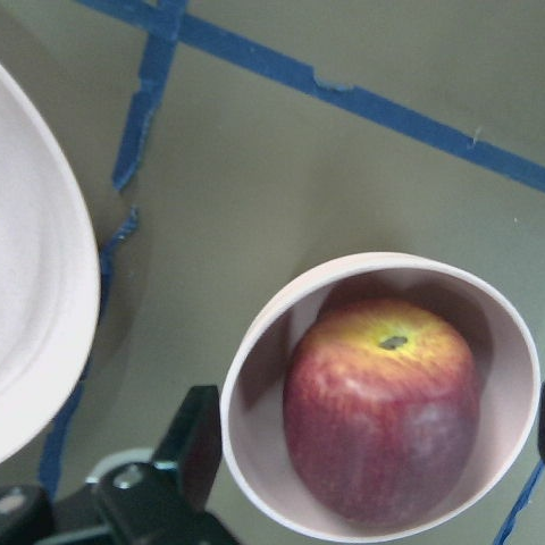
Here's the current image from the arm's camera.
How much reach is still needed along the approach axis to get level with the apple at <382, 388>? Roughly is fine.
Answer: Roughly 2 cm
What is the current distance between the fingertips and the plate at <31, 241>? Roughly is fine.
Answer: Roughly 14 cm
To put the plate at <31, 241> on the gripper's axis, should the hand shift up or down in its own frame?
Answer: Up
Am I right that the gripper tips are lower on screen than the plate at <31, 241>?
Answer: Yes
